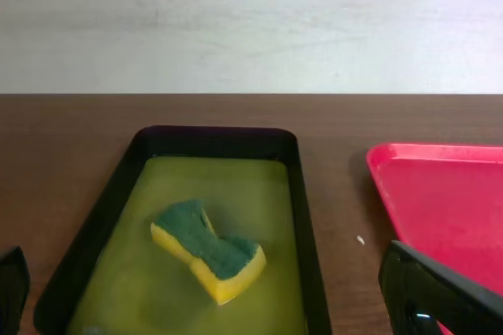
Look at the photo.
1. Before grasping the red tray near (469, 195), does the gripper need to go left?
[A] No
[B] Yes
[A] No
2. From where this photo was taken, how far away is the red tray?
[A] 25.9 cm
[B] 37.0 cm
[B] 37.0 cm
3. Is 9 cm more than the distance from the fingertips to the sponge?
[A] Yes
[B] No
[B] No
